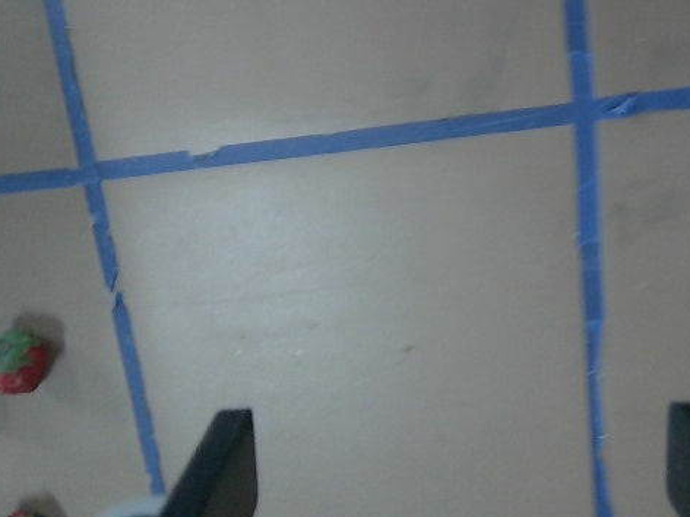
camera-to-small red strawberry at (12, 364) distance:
43.1 cm
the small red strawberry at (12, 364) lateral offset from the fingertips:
left 26.5 cm
